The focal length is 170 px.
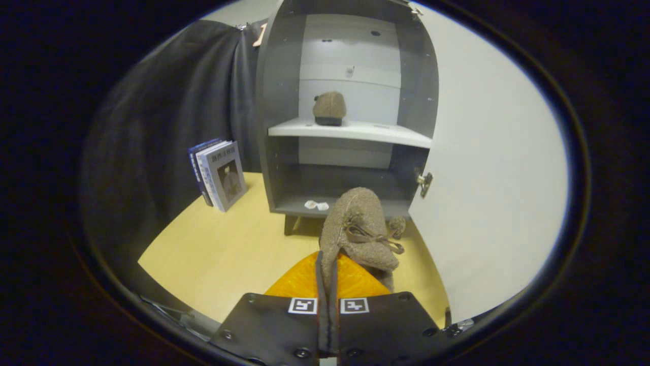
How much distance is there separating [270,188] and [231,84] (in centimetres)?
79.6

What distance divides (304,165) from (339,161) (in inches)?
5.08

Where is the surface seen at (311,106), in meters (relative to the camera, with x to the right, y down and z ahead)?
(-0.059, -0.319, 0.492)

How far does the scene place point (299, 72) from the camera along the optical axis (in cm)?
40.4

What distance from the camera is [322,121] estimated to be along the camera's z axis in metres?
0.302

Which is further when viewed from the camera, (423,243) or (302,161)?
(302,161)

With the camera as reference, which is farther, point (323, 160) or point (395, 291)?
point (323, 160)

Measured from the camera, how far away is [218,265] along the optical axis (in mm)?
318

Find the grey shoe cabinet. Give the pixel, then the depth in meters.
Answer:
(277,102), 0.304 meters

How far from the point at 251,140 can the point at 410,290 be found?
37.92 inches

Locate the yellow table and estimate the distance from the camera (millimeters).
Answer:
(228, 249), 373 millimeters

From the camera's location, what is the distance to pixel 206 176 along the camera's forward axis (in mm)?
437

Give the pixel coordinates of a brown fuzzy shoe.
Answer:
(358, 229)

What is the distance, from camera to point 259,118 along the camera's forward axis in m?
0.256

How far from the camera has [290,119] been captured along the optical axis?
41.4 centimetres

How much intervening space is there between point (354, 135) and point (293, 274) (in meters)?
0.268

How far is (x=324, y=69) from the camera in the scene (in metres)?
0.409

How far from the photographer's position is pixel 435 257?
23.1cm

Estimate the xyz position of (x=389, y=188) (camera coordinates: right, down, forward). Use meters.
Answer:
(0.179, -0.003, 0.470)

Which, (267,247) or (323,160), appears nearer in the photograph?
(267,247)
